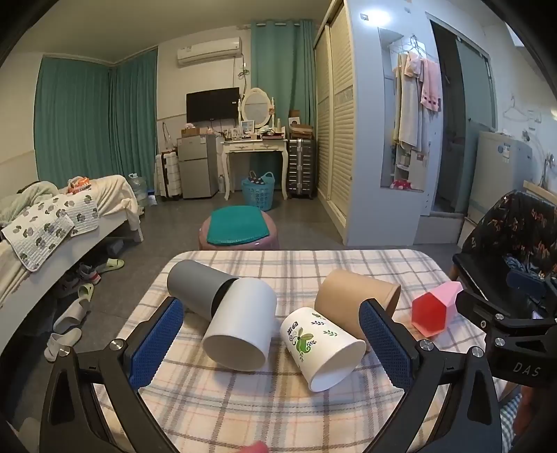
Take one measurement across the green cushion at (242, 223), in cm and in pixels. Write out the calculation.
Real span ≈ 18.5 cm
Opposite edges: (209, 227), (265, 222)
Span in pixels = sqrt((265 - 209)^2 + (227 - 222)^2) = 56 px
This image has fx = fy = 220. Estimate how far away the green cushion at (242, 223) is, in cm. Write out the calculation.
Distance = focal length * real span / span in pixels = 220 * 18.5 / 56 = 72.7 cm
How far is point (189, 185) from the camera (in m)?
2.566
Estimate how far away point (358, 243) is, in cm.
148.9
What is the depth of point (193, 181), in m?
2.540
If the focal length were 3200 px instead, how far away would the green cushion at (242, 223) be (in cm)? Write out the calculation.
Distance = focal length * real span / span in pixels = 3200 * 18.5 / 56 = 1057.1 cm
